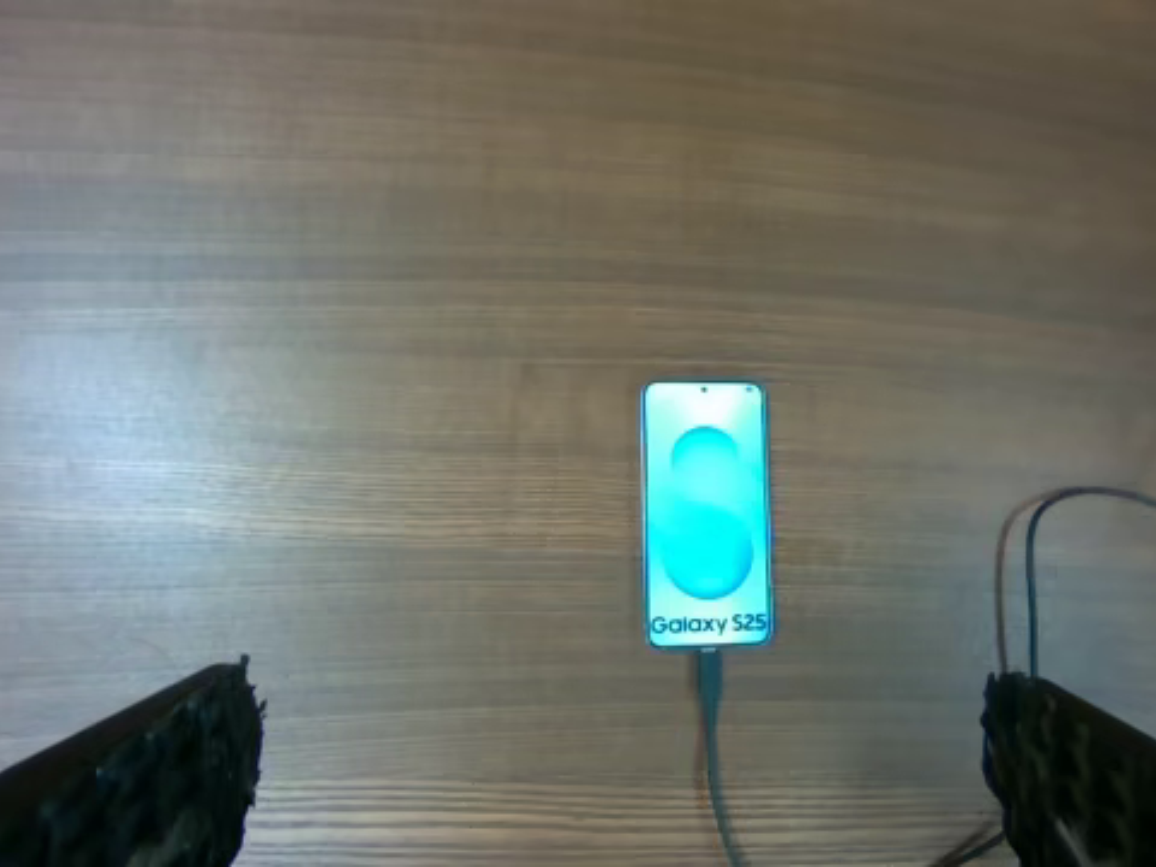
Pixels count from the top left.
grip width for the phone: 70 mm.
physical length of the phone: 144 mm.
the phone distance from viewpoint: 436 mm.
